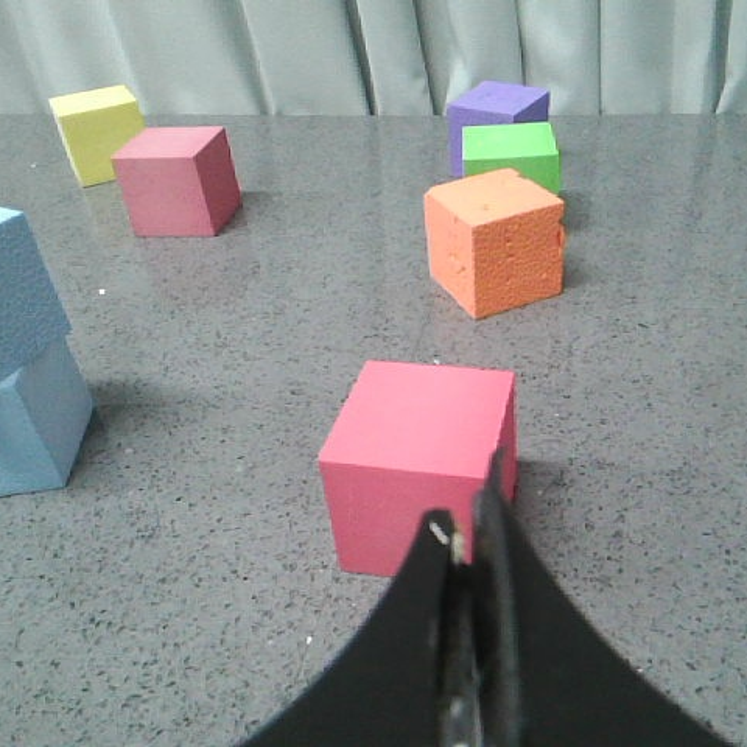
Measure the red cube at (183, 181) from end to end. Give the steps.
Physical span ≈ 8.0 cm
Opposite edges: (121, 184), (236, 180)
Apparent span = √((236 − 121)² + (184 − 180)²) = 115 px
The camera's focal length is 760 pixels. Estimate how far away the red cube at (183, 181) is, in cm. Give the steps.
Distance from the camera = focal length × physical span ÷ apparent span = 760 × 8.0 ÷ 115 = 52.9 cm
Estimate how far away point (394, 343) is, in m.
0.431
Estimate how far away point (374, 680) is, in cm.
7.1
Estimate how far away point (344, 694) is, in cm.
6.9
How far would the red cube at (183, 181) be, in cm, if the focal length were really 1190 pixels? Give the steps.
Distance from the camera = focal length × physical span ÷ apparent span = 1190 × 8.0 ÷ 115 = 82.8 cm
